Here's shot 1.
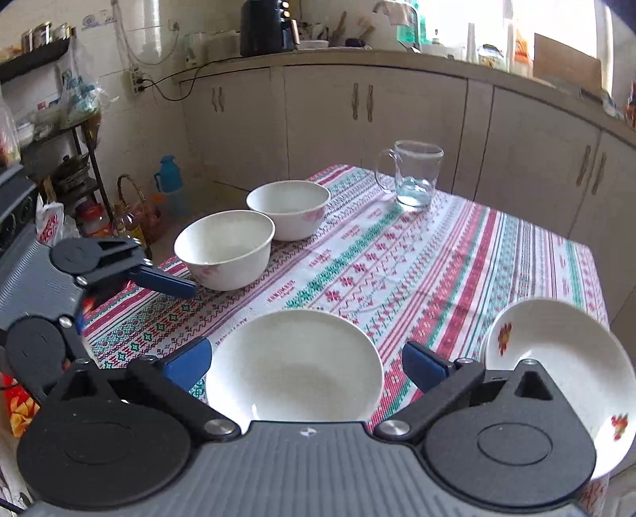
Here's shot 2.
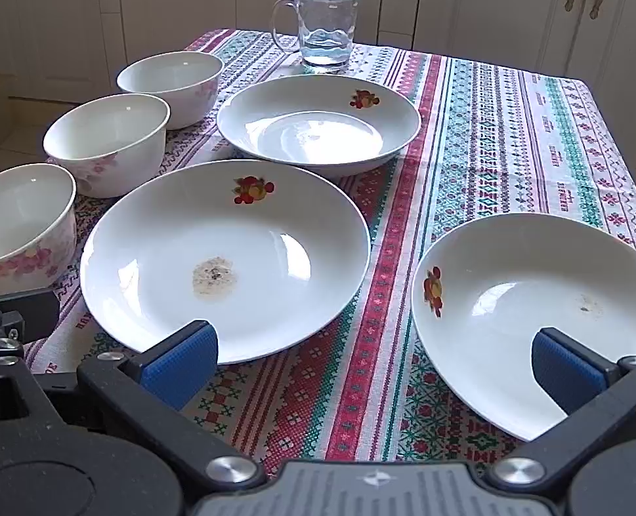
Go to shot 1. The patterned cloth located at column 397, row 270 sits 12.9 in from the camera.
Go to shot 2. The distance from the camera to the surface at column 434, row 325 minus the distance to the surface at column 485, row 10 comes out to -27.1 in.
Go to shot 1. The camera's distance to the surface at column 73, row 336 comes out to 5.2 in.
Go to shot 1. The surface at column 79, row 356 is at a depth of 5.0 in.
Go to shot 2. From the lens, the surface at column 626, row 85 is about 37.2 in away.
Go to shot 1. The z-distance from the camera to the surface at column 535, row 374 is 2.7 in.
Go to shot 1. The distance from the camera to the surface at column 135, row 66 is 44.0 in.
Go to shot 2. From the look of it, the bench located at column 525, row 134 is 18.0 in from the camera.
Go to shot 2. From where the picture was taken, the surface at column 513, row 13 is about 36.7 in away.
